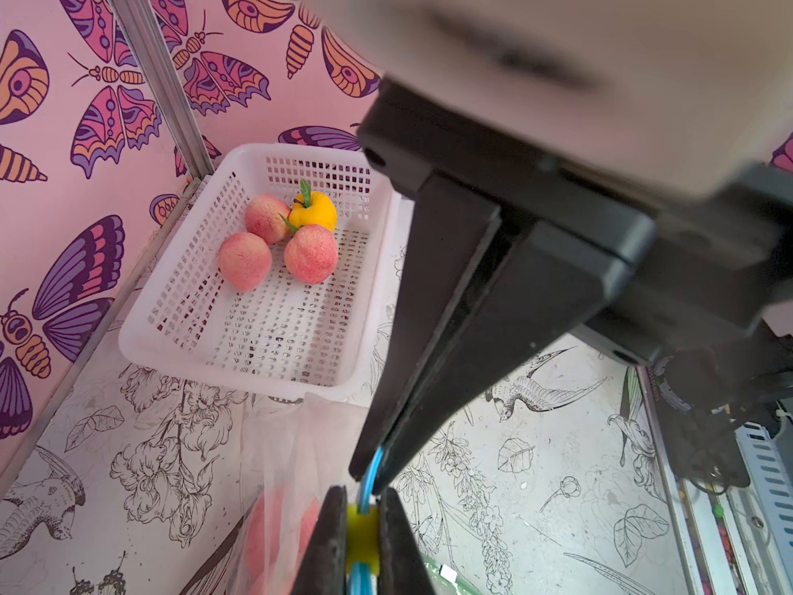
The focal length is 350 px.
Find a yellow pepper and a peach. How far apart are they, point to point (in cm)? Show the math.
Yellow pepper: at (319, 212), depth ≈ 50.6 cm
Peach: at (242, 256), depth ≈ 46.3 cm
Difference in the image plane ≈ 11.5 cm
Depth difference = 50.6 - 46.3 = 4.3 cm
Distance = sqrt(difference in the image plane^2 + depth difference^2) = sqrt(11.5^2 + 4.3^2) = 12.3 cm
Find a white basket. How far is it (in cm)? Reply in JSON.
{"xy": [284, 338], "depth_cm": 47.5}
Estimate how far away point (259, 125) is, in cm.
61.1
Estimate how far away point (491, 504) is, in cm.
37.3
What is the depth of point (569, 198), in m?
0.07
